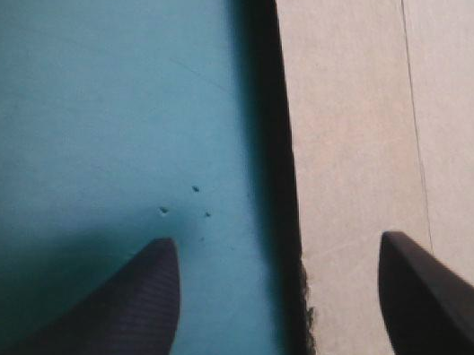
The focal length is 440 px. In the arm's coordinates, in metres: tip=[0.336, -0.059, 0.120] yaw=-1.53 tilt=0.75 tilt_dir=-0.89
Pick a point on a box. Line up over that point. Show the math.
Box: at (394, 92)
Going straight down, the gripper lands at: (201, 247)
Error right in the image ~ 0.110 m
Error up in the image ~ 0.065 m
Image right, in the arm's axes = (cos(yaw), sin(yaw)) = (cos(-1.53), sin(-1.53)) = (0.041, -0.999)
Image up, in the arm's axes = (-sin(yaw), cos(yaw)) = (0.999, 0.041)
Move = error right * image right + error up * image up = 0.110 * (0.041, -0.999) + 0.065 * (0.999, 0.041) = (0.069, -0.107) m
Goal = tip + move = (0.336, -0.059) + (0.069, -0.107) = (0.405, -0.166) m
Length of the move = sqrt(0.069**2 + (-0.107)**2) = 0.127 m
Lined up already (within 0.02 m)? 0.127 >= 0.02, so no
